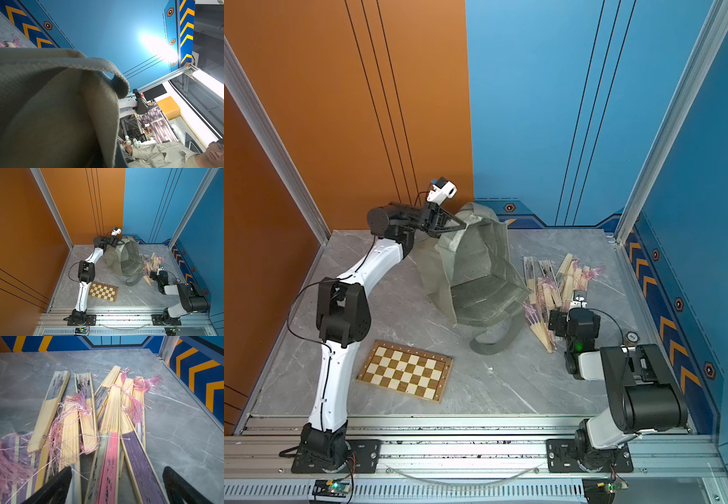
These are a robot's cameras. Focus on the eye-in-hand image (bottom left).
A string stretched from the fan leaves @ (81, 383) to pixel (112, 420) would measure 13.8cm.
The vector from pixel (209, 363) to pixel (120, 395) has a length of 29.1cm.
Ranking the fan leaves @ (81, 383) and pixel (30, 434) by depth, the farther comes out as the fan leaves @ (81, 383).
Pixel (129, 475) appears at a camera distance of 13.4cm.
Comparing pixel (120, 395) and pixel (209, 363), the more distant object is pixel (209, 363).
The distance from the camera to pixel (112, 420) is 15.0cm.
